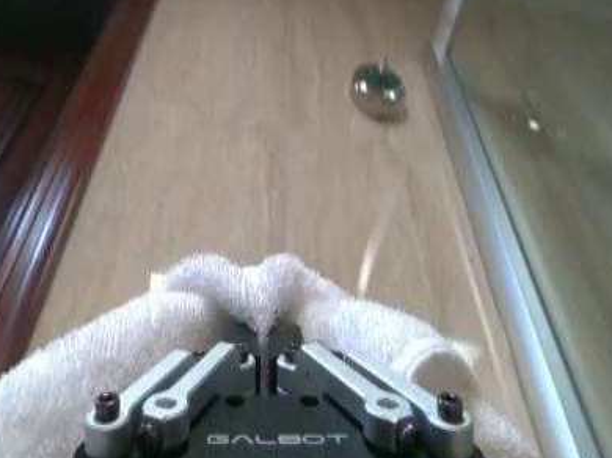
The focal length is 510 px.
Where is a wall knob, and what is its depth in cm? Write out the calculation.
Position in the image: (380, 88)
Endpoints: (350, 91), (404, 91)
Apparent size = 404 − 350 = 54 px
True size ≈ 8.1 cm
Depth = focal length × true size ÷ apparent size = 510 × 8.1 ÷ 54 = 76.5 cm
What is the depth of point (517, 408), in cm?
45.4
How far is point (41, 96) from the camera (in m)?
0.831
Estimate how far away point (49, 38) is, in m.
0.920
